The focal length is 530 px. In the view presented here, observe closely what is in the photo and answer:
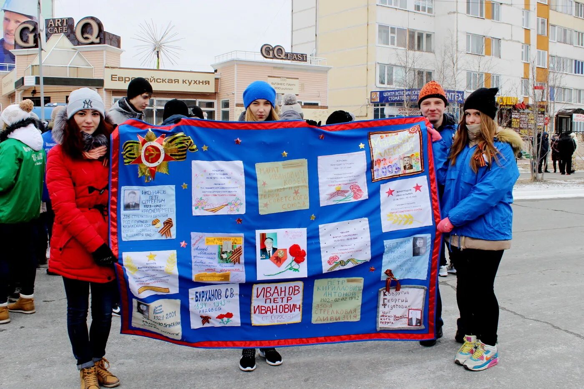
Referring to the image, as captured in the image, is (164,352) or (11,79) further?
(11,79)

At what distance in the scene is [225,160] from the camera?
12.9 feet

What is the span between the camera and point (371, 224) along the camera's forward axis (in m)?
4.11

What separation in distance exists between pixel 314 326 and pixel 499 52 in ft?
146

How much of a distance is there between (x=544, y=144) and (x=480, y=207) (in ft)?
68.8

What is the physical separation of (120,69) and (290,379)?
102ft

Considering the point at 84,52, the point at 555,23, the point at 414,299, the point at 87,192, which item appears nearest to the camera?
the point at 87,192

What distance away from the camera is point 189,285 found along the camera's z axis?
3818 mm

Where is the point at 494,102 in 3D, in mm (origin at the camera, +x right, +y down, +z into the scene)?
(1507, -684, 3984)

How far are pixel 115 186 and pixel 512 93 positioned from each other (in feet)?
149

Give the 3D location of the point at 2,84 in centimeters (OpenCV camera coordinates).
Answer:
(-2019, -767, 3725)

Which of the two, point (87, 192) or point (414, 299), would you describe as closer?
point (87, 192)

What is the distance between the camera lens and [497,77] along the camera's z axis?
4338cm

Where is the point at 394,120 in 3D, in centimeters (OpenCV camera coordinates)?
(82, -59, 425)

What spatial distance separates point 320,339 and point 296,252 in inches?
26.8

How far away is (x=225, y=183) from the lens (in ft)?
12.9

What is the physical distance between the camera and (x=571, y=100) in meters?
48.1

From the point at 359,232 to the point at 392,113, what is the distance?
35.0m

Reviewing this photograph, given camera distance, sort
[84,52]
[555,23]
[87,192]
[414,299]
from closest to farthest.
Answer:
1. [87,192]
2. [414,299]
3. [84,52]
4. [555,23]

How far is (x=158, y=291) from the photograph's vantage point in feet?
12.3

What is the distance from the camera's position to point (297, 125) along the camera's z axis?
403cm

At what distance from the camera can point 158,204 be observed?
3795mm

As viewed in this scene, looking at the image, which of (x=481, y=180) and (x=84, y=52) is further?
(x=84, y=52)
